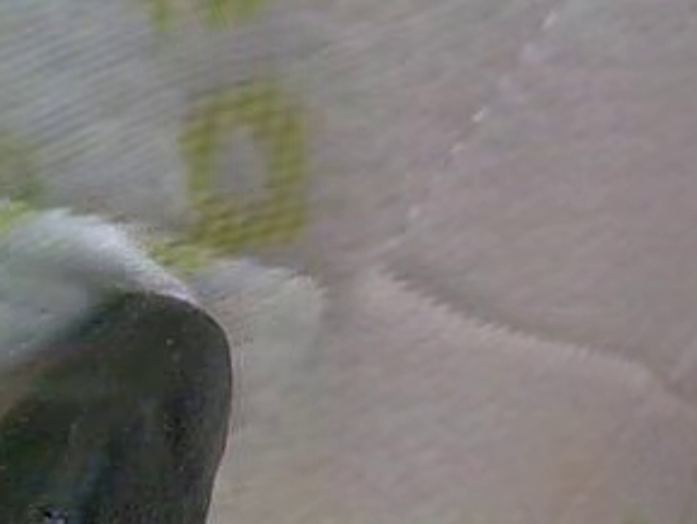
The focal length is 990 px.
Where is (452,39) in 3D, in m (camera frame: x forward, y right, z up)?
(0.102, 0.011, 0.023)

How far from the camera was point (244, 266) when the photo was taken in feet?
0.34

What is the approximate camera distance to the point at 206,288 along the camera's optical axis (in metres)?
0.10

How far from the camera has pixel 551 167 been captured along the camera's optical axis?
12.3 cm

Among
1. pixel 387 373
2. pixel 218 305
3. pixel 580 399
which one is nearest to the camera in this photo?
pixel 218 305

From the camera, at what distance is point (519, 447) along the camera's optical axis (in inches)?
6.34

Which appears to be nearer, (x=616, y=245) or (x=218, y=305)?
(x=218, y=305)

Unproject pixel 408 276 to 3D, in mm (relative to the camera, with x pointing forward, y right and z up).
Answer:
(119, 7, -2)

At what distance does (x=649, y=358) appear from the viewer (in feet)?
0.57

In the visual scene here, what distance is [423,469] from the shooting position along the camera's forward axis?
0.14 m

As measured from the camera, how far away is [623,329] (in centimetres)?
16.0

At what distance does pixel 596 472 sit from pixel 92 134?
13.6cm

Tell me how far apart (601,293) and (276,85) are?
7.5 cm

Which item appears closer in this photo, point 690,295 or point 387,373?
point 387,373

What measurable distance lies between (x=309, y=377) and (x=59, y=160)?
4.5cm

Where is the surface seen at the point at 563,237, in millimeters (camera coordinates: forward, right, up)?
(133, 30, 3)

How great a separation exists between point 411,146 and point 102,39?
0.120 feet

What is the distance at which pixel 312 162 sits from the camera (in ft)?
0.33

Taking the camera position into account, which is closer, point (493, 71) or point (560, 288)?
point (493, 71)

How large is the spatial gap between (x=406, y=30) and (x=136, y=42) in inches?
1.08

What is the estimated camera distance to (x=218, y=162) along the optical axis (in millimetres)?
95

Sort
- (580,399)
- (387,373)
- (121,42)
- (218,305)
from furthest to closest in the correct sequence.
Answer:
(580,399)
(387,373)
(218,305)
(121,42)

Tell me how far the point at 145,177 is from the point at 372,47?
0.083 feet
